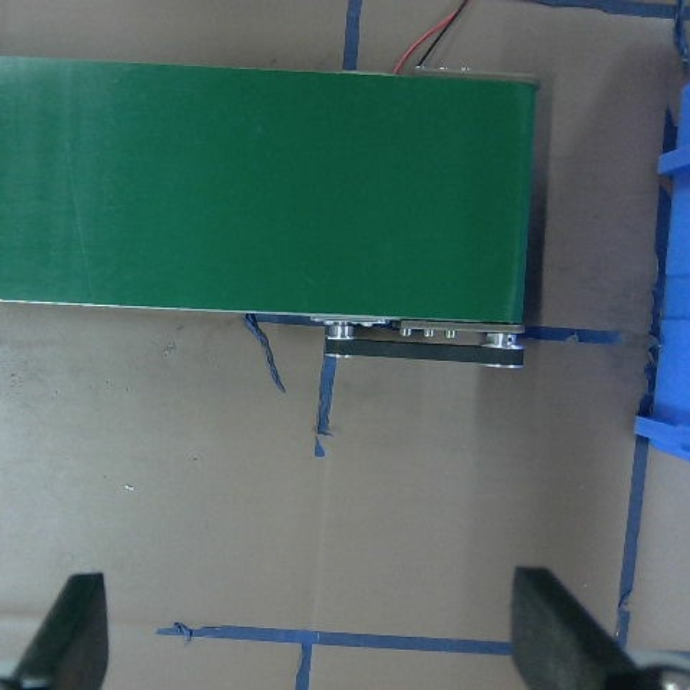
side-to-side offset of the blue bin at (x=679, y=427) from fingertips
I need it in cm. Right: 27.0 cm
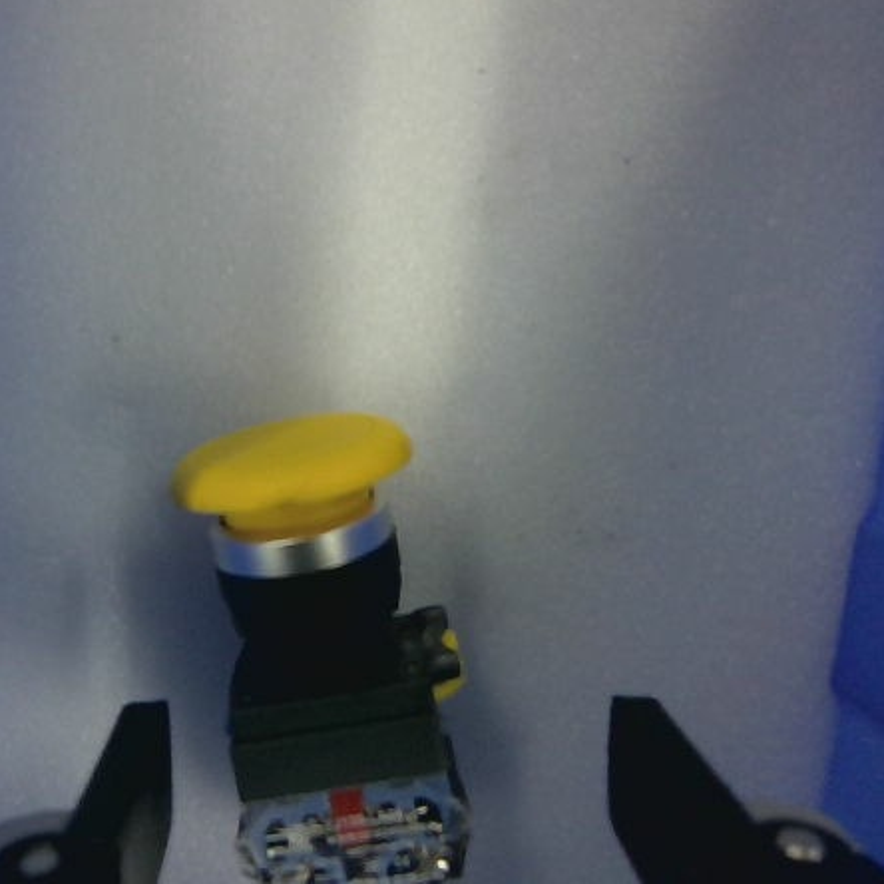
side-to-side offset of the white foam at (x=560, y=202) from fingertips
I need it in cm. Right: 3.1 cm
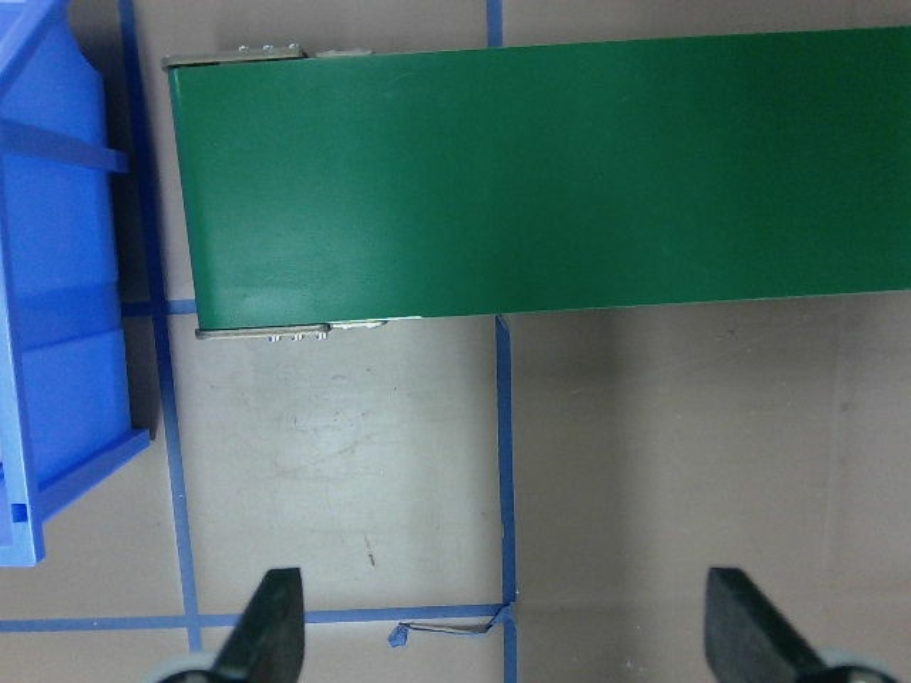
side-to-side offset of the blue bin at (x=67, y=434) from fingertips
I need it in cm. Left: 24.6 cm
